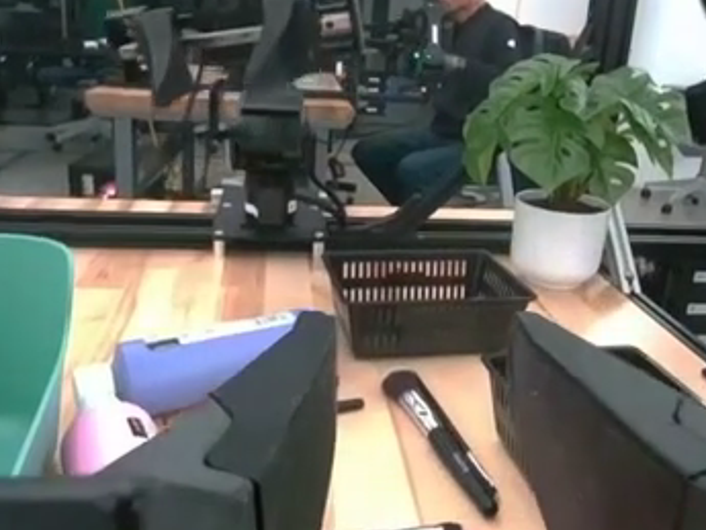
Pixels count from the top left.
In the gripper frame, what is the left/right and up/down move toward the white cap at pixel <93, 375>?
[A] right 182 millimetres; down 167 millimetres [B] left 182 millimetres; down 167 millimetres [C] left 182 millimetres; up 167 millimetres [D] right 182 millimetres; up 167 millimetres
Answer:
B
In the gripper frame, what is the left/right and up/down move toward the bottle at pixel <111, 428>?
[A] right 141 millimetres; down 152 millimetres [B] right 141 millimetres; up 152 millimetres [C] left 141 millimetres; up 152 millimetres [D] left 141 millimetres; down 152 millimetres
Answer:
D
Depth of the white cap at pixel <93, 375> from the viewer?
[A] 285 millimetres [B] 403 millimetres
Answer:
B
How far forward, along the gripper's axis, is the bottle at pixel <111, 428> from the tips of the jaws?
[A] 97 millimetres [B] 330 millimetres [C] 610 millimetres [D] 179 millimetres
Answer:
D
